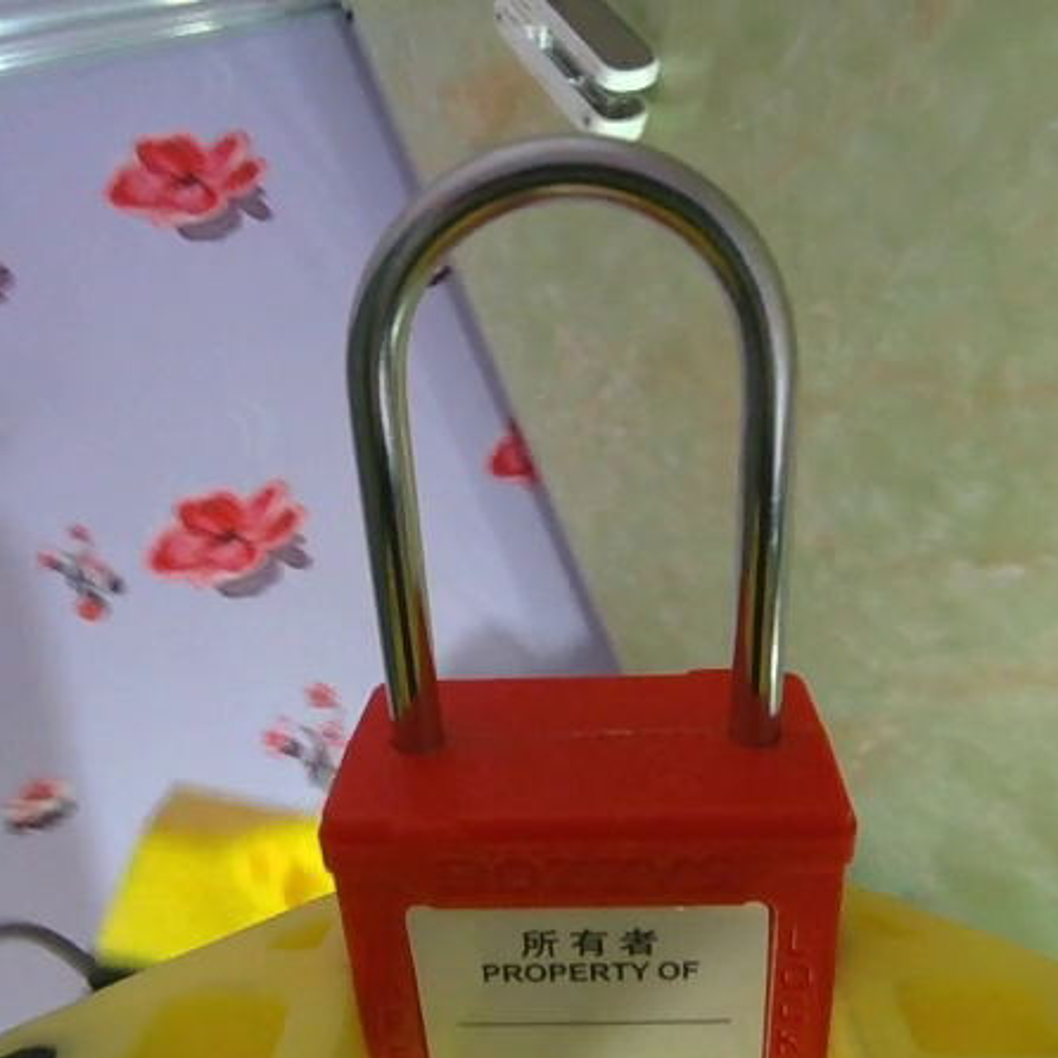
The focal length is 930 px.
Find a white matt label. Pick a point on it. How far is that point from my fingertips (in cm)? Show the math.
Where the fingertips would meet: at (593, 933), depth ≈ 9.3 cm
White matt label: at (577, 1021), depth ≈ 7.3 cm
Forward = object depth - fingertip depth = 7.3 - 9.3 = -2.0 cm
Right of the fingertips ≈ -0.2 cm
Down from the fingertips ≈ -0.1 cm
Total distance = √(forward² + right² + down²) = √((-2.0)² + (-0.2)² + (-0.1)²) = 2.0 cm
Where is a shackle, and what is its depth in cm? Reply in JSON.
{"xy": [513, 176], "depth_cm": 6.0}
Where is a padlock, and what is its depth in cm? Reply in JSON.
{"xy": [587, 876], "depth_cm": 6.7}
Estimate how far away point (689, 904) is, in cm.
6.8
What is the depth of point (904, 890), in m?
0.488
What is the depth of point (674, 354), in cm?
47.6
